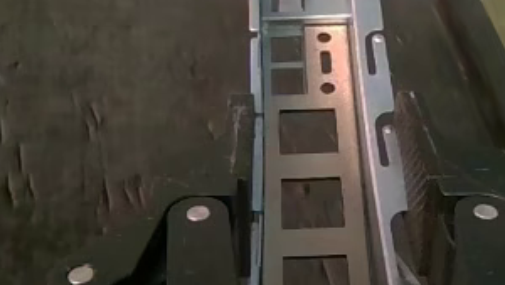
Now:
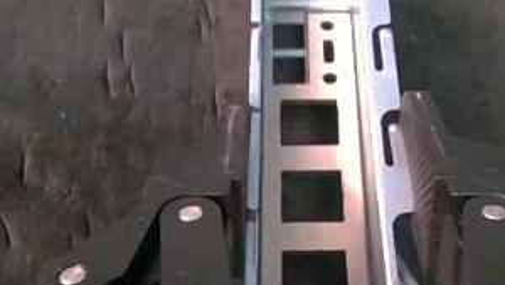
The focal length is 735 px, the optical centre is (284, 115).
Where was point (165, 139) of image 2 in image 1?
[65, 234]
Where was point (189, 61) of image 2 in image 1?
[80, 162]
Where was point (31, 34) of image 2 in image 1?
out of view
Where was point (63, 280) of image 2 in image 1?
on the gripper
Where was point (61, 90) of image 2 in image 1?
out of view
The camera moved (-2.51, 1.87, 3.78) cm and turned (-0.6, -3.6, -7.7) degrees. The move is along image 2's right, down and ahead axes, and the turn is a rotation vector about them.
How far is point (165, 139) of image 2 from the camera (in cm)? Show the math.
Same point in image 1: (65, 234)
Lens distortion: small
With the camera's turn undone = (65, 234) rotated by (0.6, 3.6, 7.7) degrees = (101, 197)
Parallax in x = 101 - 165 = -64 px
Pixels from centre = 101 - 284 = -183 px
Depth = (focal length * move right - pixels from centre * move ahead) / parallax = (735 * (-2.51) - (-183) * 3.78) / (-64) = (-1844.85 - (-691.74)) / (-64) = -1153.11 / (-64) = 18.0 cm
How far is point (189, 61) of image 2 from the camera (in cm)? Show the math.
Same point in image 1: (80, 162)
Lens distortion: small
With the camera's turn undone = (80, 162) rotated by (0.6, 3.6, 7.7) degrees = (125, 129)
Parallax in y = 129 - 61 = 68 px
Pixels from centre = 129 - 115 = 14 px
Depth = (focal length * move down - pixels from centre * move ahead) / parallax = (735 * 1.87 - 14 * 3.78) / 68 = (1374.45 - 52.92) / 68 = 1321.53 / 68 = 19.4 cm
